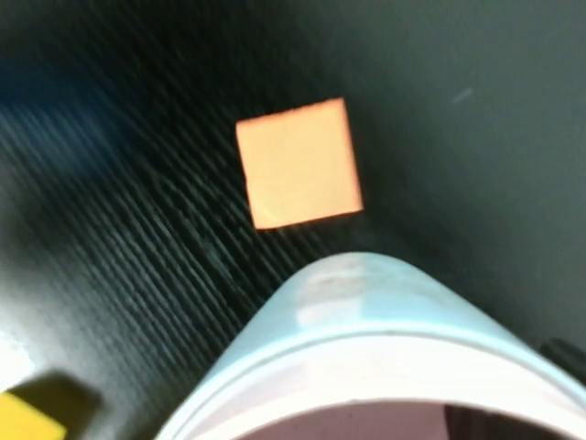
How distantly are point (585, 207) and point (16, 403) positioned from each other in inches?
10.48

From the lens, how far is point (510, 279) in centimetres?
24.7

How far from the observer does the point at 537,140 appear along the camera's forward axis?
24.1 cm

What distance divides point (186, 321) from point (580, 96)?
0.660 ft

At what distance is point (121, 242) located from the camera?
0.871 feet

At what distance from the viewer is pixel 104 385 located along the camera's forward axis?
0.267 meters

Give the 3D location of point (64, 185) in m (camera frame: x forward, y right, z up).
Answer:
(0.268, -0.106, 0.020)

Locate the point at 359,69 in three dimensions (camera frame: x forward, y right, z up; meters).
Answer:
(0.248, 0.033, 0.070)

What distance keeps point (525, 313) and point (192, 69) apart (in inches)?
7.34

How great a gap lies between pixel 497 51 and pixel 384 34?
0.049 metres

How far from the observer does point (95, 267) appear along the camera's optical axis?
0.877 feet

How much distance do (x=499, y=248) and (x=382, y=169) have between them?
62mm

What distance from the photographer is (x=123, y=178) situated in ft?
0.867

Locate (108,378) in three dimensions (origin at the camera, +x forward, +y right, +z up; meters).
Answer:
(0.267, -0.085, -0.073)

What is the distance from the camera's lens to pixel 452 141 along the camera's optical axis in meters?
0.246

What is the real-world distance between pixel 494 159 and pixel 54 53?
20.9cm

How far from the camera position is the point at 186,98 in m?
0.259

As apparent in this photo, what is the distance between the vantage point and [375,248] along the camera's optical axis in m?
0.252
